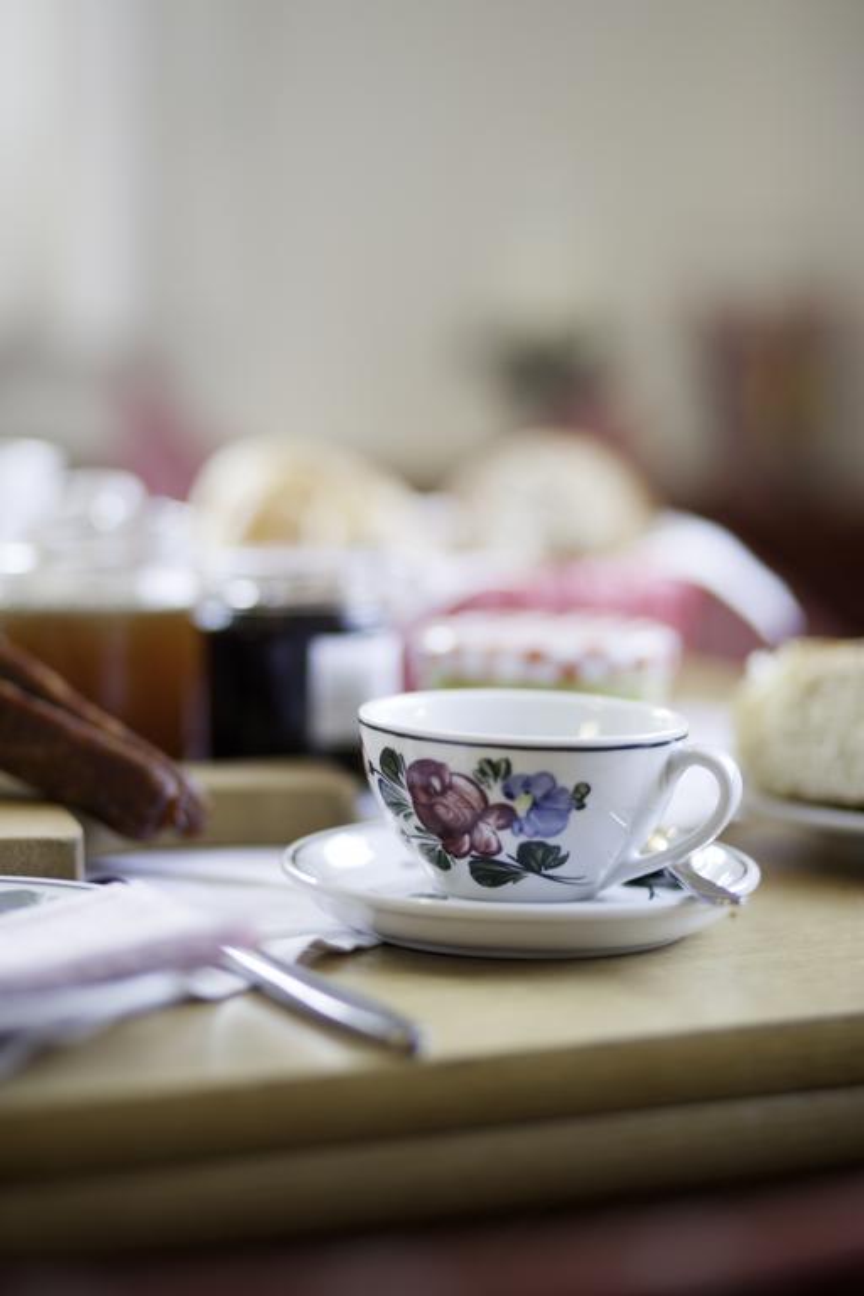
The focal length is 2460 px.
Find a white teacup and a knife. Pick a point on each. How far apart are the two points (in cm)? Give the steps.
White teacup: pixel (535, 787), depth ≈ 76.0 cm
Knife: pixel (323, 999), depth ≈ 70.9 cm
Gap in the image plane ≈ 8.6 cm
Depth gap = 76.0 − 70.9 = 5.1 cm
Straight-line distance = √(gap in the image plane² + depth gap²) = √(8.6² + 5.1²) = 10.0 cm
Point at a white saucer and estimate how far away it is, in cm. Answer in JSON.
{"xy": [498, 928], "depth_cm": 75.2}
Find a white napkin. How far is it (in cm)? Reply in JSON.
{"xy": [240, 896], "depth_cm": 86.1}
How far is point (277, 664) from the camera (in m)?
1.072
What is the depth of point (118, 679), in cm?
107.1
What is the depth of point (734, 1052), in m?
0.706
